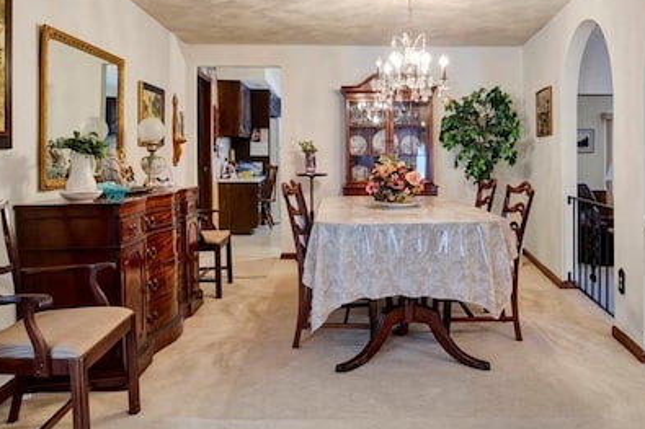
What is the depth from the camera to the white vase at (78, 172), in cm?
276.4
